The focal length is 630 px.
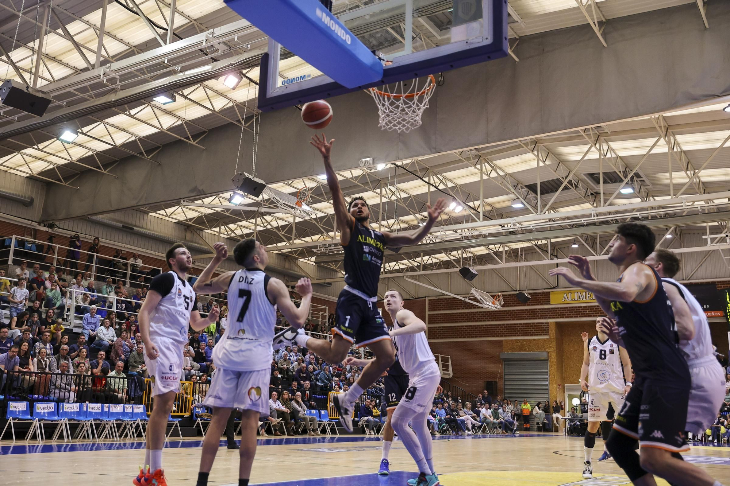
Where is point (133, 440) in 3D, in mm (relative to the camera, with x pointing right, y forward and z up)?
(-4796, 13055, -4104)

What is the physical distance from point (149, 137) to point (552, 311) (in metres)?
23.9

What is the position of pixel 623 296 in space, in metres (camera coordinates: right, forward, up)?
(1.63, 3.98, -0.34)

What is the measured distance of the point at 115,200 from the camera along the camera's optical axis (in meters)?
23.4

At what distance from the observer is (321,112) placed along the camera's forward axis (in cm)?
636

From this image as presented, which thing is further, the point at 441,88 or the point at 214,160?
the point at 214,160

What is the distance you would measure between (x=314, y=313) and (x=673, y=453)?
32.9 meters

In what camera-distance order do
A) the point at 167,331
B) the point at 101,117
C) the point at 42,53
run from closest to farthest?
the point at 167,331 → the point at 42,53 → the point at 101,117

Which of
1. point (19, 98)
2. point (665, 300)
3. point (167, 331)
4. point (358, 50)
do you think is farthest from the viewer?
point (19, 98)

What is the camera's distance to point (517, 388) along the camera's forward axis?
3650 cm

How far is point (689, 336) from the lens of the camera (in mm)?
4180

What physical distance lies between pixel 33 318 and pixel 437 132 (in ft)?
37.9

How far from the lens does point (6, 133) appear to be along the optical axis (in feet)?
59.1

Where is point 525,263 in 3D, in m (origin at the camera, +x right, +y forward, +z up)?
(6.66, 26.16, -0.83)

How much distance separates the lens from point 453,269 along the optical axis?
1121 inches

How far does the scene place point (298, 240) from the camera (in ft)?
106

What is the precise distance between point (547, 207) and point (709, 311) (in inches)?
561

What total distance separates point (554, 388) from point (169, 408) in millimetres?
32968

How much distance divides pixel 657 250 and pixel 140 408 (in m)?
12.2

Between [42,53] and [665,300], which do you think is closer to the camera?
[665,300]

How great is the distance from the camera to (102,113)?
67.3ft

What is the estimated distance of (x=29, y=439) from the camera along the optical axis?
40.0 ft

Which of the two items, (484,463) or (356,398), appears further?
(484,463)
